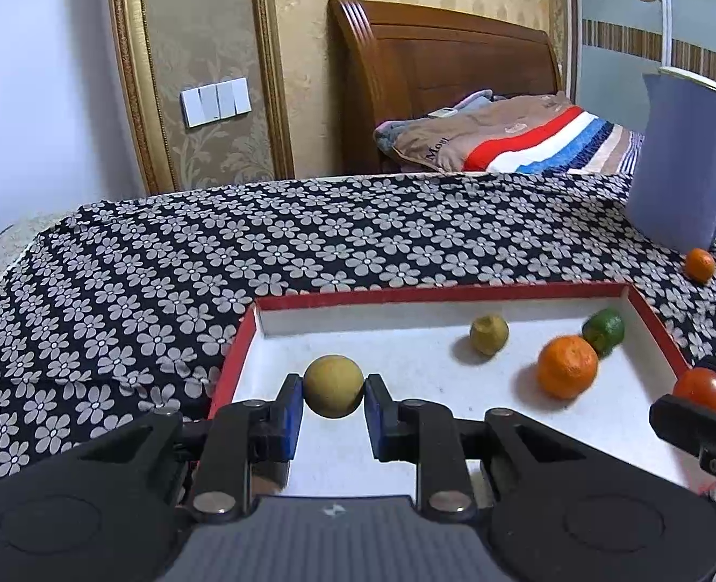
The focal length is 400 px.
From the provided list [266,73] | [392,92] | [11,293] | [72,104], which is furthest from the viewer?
[392,92]

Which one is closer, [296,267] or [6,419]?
[6,419]

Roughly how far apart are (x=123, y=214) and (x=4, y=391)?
34.8 centimetres

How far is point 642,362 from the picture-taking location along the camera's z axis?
0.859 feet

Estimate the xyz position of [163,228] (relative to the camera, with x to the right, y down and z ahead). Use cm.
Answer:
(-25.5, -8.2, 48.2)

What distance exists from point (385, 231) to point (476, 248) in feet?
0.341

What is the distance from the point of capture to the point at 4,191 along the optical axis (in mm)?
599

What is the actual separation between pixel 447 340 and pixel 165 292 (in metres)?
0.274

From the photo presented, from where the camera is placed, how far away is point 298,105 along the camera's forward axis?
41.51 inches

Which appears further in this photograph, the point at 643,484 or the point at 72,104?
the point at 72,104

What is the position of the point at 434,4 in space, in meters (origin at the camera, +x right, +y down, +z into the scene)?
(0.321, -1.131, 1.280)

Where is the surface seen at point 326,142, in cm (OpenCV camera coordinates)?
(-9.5, -45.6, 118.1)

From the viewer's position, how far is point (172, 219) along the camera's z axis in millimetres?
492

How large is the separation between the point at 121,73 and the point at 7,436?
75.6cm

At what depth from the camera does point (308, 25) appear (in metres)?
0.968

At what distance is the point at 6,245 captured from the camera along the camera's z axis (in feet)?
1.652

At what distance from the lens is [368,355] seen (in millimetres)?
290

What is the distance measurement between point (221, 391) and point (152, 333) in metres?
0.136

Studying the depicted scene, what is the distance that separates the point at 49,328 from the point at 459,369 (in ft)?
1.283

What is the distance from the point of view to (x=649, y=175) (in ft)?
1.381

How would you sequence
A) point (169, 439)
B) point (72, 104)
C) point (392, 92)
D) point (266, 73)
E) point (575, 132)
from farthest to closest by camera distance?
point (575, 132), point (392, 92), point (266, 73), point (72, 104), point (169, 439)

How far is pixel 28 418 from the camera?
0.234 meters
